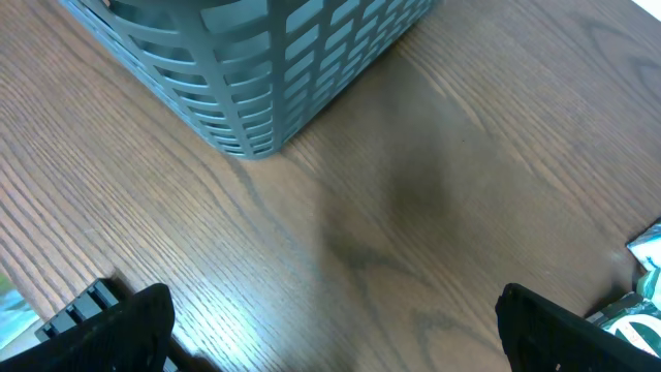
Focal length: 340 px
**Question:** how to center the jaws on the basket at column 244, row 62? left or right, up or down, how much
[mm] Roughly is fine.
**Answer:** left: 41 mm / up: 55 mm

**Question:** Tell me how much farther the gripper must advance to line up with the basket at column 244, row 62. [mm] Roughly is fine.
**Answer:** 96 mm

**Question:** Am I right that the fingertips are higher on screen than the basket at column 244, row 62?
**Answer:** no

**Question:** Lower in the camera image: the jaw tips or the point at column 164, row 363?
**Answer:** the point at column 164, row 363

